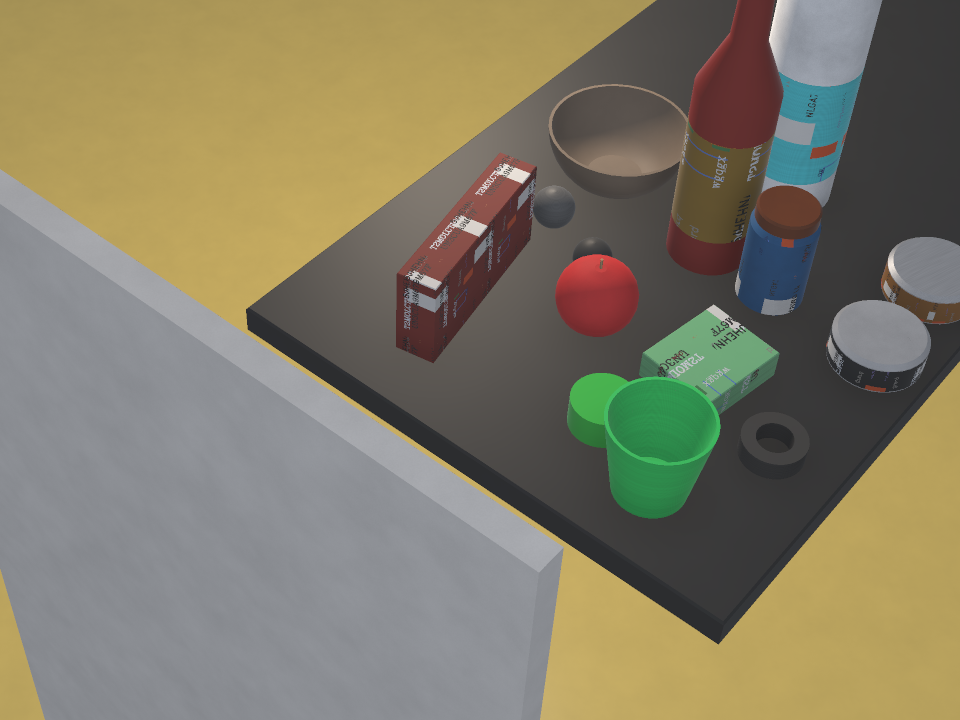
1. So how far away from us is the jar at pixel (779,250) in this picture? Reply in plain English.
From where the picture was taken, the jar at pixel (779,250) is about 1.39 m away.
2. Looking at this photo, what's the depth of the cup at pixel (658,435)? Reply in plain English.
Relative to the camera, the cup at pixel (658,435) sits at a depth of 1.32 m.
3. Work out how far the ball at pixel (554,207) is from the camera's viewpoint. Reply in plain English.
The camera sees the ball at pixel (554,207) at a depth of 1.49 m.
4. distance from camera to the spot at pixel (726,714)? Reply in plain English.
Along the camera's viewing axis, the spot at pixel (726,714) is 2.00 m out.
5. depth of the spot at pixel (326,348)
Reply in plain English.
The spot at pixel (326,348) appears at a camera distance of 1.41 m.
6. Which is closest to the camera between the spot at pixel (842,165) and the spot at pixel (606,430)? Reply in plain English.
Between the spot at pixel (842,165) and the spot at pixel (606,430), the one that comes first in depth is the spot at pixel (606,430).
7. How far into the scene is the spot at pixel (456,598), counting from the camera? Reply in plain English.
The spot at pixel (456,598) has a depth from the camera of 0.86 m.
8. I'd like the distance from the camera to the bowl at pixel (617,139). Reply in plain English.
In this image, the depth of the bowl at pixel (617,139) is roughly 1.60 m.
